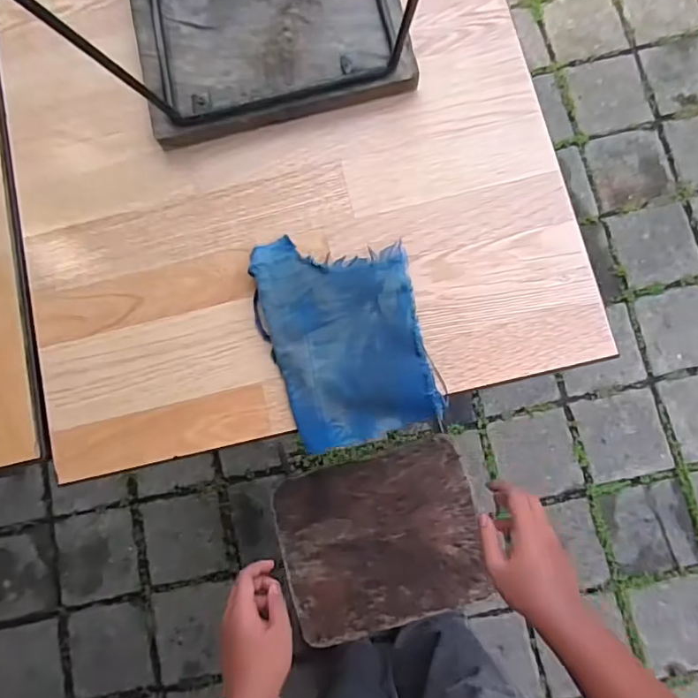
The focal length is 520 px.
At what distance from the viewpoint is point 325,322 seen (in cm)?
53.1

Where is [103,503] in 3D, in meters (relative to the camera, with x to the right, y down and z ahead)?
(-0.606, 0.381, 1.279)

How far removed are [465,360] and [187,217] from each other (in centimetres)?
34.2

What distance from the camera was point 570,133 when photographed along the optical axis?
1351mm

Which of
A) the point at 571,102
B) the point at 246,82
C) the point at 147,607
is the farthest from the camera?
the point at 571,102

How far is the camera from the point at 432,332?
542 mm

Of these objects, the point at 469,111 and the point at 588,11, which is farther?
the point at 588,11

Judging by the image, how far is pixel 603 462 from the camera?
1.234 meters

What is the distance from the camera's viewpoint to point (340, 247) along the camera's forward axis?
0.558 meters

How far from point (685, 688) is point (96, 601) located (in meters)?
1.363

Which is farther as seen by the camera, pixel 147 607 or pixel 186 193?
pixel 147 607

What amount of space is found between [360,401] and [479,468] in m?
0.804

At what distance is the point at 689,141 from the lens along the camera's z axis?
135.1cm

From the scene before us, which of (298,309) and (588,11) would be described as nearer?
(298,309)

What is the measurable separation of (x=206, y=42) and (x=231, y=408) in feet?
1.339

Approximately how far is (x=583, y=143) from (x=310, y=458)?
1.080 meters

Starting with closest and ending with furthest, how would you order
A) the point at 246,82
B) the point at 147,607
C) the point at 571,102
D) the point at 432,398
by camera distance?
the point at 432,398, the point at 246,82, the point at 147,607, the point at 571,102

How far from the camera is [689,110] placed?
1.360 m

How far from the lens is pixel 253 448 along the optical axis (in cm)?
128.0

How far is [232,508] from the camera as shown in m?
1.279

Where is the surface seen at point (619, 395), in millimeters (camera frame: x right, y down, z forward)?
(658, 112, 1262)

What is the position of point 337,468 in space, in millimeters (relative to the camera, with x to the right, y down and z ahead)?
(-18, 182, 788)

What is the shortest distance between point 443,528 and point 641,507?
728mm
